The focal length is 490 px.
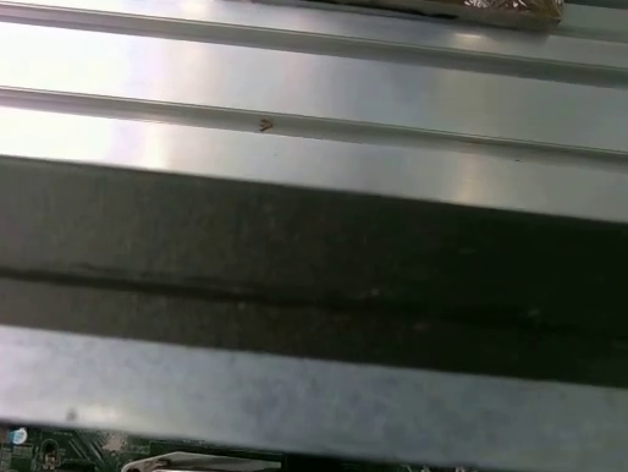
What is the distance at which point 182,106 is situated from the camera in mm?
217

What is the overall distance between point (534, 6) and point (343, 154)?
10.9 centimetres

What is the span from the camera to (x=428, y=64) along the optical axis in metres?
0.230

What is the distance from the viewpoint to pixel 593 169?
0.232 m

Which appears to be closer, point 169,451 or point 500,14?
point 169,451

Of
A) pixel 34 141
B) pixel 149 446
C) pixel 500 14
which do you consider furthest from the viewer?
pixel 500 14

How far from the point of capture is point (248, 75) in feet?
0.726

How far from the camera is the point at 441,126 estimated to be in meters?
0.226

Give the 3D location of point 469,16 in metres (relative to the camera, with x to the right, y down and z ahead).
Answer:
(0.071, -0.100, 0.230)

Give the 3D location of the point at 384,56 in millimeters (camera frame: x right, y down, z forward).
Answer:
(32, -82, 229)

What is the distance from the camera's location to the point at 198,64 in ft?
0.720

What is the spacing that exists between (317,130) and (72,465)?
169 mm

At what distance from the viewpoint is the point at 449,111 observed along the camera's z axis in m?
0.228

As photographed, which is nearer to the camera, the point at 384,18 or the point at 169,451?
the point at 169,451

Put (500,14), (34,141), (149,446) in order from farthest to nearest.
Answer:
(500,14)
(34,141)
(149,446)

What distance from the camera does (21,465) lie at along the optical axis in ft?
0.538

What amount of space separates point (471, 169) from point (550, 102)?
5.0 centimetres

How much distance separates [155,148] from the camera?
214 millimetres

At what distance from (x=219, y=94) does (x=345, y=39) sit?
62 mm

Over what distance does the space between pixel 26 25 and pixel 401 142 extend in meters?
0.178

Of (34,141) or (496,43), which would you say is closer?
(34,141)

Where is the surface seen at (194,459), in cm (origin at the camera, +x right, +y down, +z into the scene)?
(-4.3, 8.1, 16.9)

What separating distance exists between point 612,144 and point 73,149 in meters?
0.244
